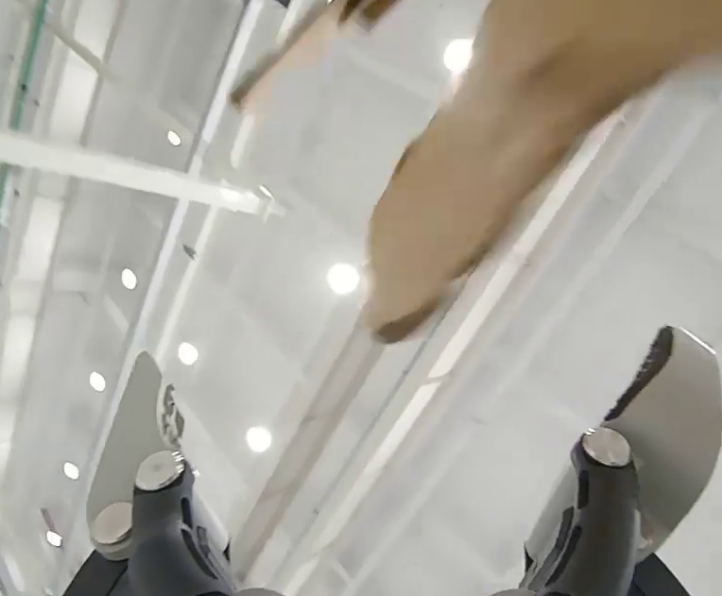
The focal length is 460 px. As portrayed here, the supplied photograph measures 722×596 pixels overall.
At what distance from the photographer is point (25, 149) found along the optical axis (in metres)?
3.221

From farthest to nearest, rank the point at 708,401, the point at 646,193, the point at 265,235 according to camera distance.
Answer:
the point at 265,235 > the point at 646,193 > the point at 708,401

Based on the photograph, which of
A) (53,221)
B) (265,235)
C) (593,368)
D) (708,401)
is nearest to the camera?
(708,401)

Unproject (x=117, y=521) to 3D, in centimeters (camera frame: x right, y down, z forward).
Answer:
(-4.5, 4.2, 8.7)

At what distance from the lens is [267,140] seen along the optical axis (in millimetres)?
4170

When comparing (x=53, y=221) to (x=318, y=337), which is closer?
(x=318, y=337)

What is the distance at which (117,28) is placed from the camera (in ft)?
15.254

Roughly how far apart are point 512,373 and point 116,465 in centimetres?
392.4

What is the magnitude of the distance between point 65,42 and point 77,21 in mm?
231

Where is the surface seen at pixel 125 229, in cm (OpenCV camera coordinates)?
(-238.7, -65.1, 497.1)

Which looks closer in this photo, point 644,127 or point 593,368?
point 644,127

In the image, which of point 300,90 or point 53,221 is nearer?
point 300,90

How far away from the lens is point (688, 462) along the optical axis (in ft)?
0.244

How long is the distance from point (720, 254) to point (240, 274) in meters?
3.948

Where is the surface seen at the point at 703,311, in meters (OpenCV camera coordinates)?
(2.332, 0.093, 2.901)

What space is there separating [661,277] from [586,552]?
361.1 centimetres

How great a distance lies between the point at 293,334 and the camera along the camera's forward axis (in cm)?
436.9

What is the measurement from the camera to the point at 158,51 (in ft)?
14.654

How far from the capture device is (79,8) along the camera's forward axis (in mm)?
4535

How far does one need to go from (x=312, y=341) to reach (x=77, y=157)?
2.169 m

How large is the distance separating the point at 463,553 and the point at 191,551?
498.1cm

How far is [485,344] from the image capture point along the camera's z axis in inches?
150.07

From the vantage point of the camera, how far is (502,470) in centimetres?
397.3
